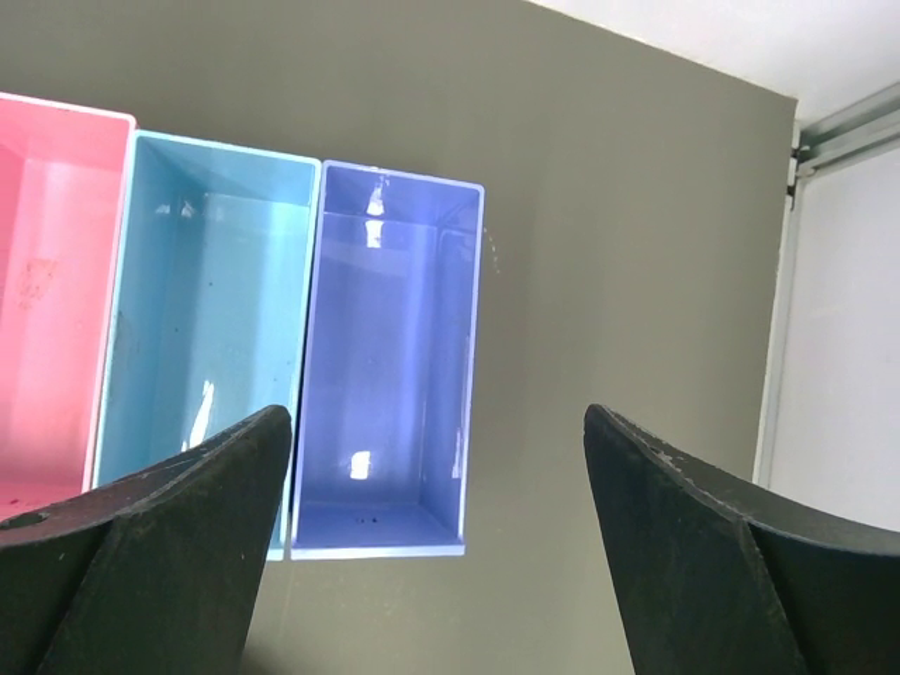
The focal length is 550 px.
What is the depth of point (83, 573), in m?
0.063
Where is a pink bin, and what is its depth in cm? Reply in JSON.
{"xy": [63, 153], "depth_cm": 26.0}
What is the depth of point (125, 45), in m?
0.286
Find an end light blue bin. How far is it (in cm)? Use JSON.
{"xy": [386, 401], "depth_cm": 31.0}
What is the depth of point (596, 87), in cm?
35.5
